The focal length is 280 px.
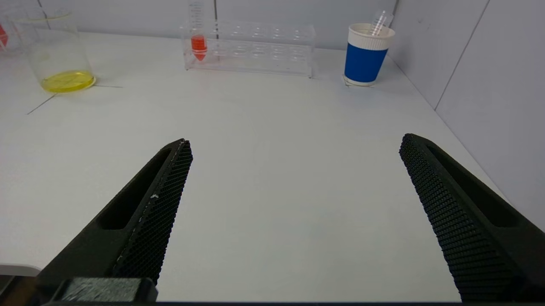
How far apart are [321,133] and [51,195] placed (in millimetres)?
311

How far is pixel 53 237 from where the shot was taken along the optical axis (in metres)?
0.234

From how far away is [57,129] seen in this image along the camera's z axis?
35.1 cm

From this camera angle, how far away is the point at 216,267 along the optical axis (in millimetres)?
221

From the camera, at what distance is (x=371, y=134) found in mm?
384

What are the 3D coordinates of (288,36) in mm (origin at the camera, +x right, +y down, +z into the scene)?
(34, -284, 654)

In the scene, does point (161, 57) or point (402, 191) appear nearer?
point (402, 191)

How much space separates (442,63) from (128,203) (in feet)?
1.623

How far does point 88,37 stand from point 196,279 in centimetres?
65.8

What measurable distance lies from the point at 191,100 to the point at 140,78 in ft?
0.405

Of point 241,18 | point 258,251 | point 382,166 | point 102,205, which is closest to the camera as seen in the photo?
point 258,251

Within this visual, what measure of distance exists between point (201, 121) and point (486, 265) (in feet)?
1.172

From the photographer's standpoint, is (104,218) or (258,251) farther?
(258,251)

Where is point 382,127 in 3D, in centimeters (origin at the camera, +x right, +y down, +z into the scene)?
(15.6, -4.2, 40.0)

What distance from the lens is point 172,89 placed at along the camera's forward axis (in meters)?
0.450

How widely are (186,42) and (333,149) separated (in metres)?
0.343

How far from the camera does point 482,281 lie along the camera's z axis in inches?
2.92

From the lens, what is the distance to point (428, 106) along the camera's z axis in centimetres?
46.1

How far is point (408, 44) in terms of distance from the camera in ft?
1.815

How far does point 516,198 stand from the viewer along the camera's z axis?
0.961 ft

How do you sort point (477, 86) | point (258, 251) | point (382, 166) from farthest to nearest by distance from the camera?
1. point (477, 86)
2. point (382, 166)
3. point (258, 251)

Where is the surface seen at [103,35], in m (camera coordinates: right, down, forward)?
(-0.401, -0.285, 0.644)
